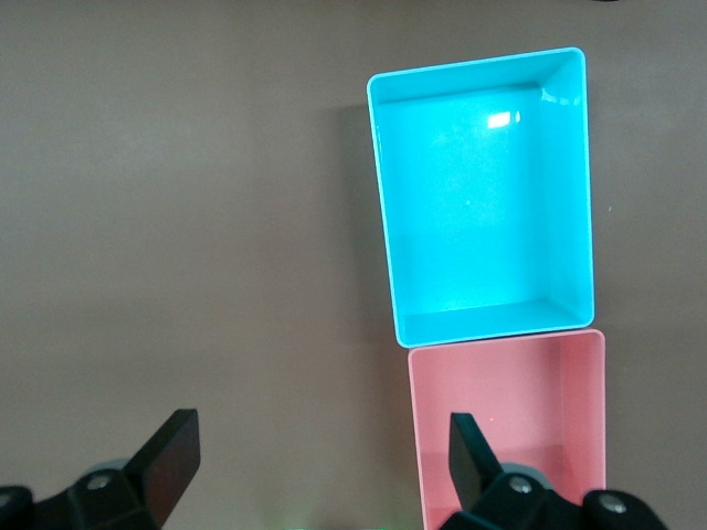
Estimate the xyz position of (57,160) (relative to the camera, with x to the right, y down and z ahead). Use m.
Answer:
(-0.417, -0.149, 0.593)

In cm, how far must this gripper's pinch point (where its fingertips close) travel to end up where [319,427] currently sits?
52.4

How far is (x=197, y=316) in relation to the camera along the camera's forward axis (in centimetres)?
62.6

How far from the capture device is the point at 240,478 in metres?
0.670

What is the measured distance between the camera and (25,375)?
648mm

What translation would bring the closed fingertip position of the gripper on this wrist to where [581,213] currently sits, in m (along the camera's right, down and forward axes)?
(0.276, -0.122, 0.336)

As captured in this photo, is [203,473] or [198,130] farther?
[203,473]

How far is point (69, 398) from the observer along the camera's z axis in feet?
2.141

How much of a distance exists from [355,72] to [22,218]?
1.688 ft

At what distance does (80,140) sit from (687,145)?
0.829m

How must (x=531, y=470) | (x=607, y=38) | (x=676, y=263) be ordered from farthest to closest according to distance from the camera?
(x=531, y=470)
(x=676, y=263)
(x=607, y=38)

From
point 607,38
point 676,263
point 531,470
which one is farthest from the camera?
point 531,470

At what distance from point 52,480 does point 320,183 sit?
2.094ft

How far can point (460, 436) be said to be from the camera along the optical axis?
13.1 cm

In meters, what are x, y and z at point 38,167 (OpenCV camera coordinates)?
(-0.447, -0.140, 0.595)

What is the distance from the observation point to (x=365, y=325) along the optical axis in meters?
0.622

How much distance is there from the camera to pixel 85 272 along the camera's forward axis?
0.619 m

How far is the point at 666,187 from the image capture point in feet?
1.899

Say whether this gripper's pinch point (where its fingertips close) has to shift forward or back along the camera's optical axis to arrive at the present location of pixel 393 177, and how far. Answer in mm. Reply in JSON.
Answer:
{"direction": "forward", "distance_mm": 421}

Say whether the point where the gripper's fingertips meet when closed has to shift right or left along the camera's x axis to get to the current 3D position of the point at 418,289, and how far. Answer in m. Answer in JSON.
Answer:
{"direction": "right", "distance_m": 0.099}

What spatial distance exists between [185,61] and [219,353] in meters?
0.411

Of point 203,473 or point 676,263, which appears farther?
point 203,473

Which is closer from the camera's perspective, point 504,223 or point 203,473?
point 504,223

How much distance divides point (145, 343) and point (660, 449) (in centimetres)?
79.3

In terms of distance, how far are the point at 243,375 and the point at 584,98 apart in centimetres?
57.4

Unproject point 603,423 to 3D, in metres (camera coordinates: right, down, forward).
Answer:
(0.314, 0.199, 0.538)

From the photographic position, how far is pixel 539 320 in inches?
21.04
